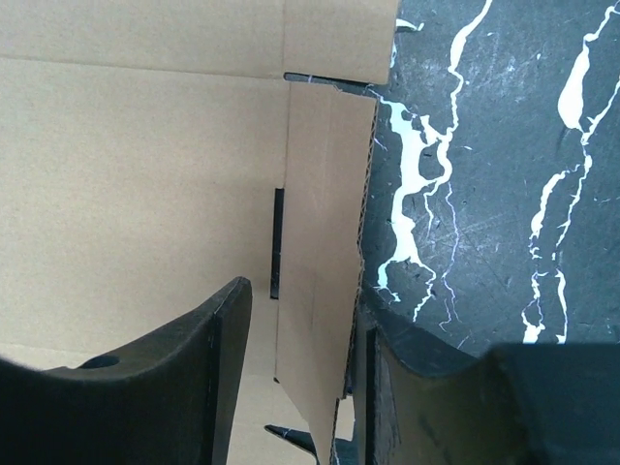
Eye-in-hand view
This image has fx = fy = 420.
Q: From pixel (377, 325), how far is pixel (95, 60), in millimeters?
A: around 143 millimeters
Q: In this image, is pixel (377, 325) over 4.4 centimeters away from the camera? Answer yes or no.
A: yes
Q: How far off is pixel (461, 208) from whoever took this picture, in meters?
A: around 0.163 meters
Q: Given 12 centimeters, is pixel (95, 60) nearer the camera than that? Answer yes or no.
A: no
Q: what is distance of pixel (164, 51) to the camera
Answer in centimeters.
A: around 15.5 centimeters
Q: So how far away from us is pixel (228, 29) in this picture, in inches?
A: around 5.9 inches
